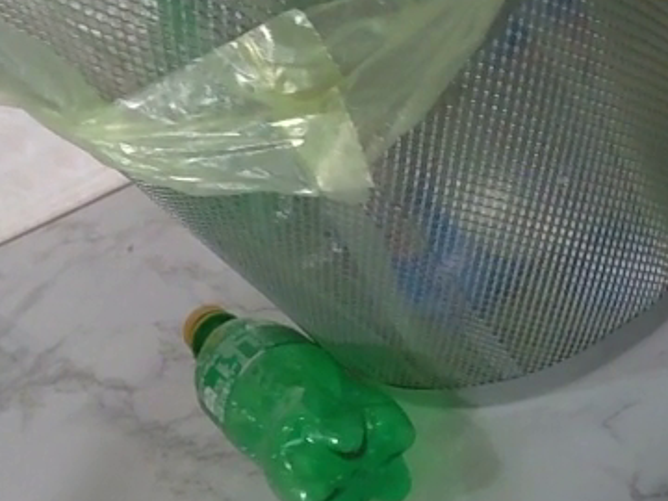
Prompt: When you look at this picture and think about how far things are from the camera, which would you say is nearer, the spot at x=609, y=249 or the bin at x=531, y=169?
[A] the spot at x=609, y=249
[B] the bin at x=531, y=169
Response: B

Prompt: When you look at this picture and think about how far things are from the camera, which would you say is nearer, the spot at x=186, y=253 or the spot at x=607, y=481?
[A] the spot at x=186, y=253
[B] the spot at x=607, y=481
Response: B

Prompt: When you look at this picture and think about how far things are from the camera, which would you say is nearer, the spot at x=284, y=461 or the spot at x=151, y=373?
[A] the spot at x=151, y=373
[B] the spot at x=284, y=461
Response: B

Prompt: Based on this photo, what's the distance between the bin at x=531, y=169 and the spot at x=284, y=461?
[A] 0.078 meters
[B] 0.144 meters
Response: B

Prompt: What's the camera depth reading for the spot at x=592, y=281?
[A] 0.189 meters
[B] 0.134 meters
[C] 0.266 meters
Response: C

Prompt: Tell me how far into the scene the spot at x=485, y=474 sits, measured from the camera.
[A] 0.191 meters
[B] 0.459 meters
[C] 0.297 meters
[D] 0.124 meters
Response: C

